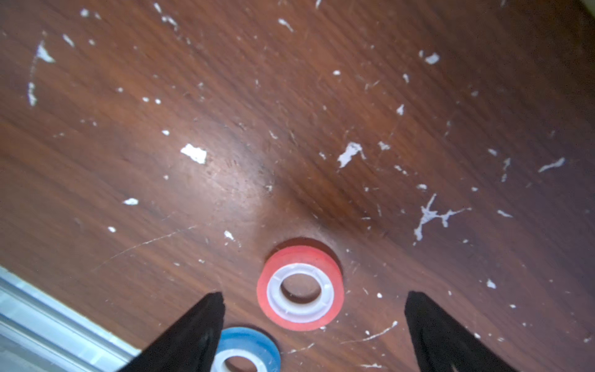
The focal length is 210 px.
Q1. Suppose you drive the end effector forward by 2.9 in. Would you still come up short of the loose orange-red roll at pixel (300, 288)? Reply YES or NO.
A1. NO

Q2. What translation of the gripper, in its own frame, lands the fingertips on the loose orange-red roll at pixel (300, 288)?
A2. 0.4 in to the left, 1.0 in down, 1.2 in forward

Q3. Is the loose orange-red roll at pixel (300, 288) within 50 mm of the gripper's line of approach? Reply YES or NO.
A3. YES

